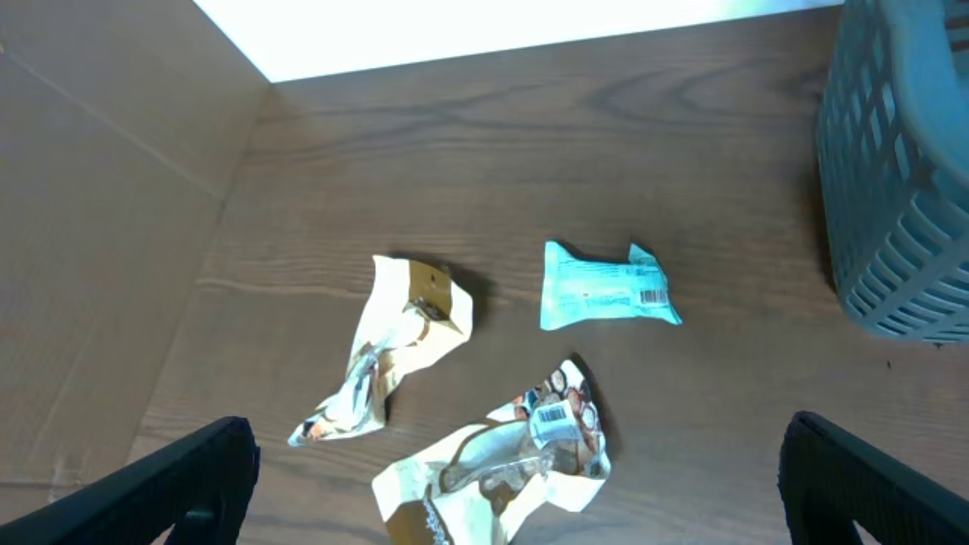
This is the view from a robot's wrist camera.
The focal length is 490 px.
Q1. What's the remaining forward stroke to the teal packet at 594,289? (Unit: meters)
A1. 0.320 m

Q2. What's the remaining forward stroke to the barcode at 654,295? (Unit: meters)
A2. 0.304 m

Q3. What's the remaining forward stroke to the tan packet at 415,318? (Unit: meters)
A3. 0.337 m

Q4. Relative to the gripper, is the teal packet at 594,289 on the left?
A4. No

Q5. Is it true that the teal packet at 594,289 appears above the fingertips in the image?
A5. Yes

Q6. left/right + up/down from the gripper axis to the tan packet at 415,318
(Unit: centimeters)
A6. Left by 7.0 cm, down by 17.7 cm

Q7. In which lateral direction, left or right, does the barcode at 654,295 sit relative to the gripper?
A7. Right

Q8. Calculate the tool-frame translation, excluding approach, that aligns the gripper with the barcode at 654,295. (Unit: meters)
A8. Right by 0.145 m, down by 0.134 m

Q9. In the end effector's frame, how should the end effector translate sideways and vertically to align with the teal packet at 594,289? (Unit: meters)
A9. Right by 0.095 m, down by 0.136 m

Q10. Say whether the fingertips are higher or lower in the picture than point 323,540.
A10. Higher

